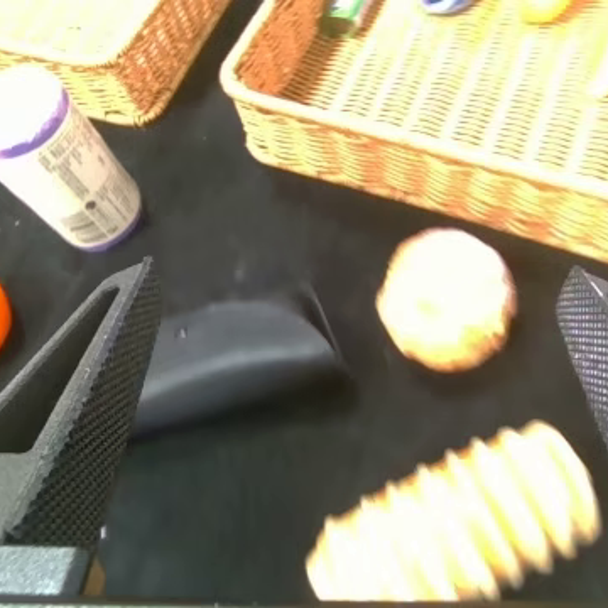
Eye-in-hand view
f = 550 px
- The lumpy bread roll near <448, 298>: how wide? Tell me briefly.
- The lumpy bread roll near <448, 298> measures 0.072 metres across.
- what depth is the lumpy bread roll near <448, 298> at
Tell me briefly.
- The z-distance from the camera to the lumpy bread roll near <448, 298> is 0.289 metres.
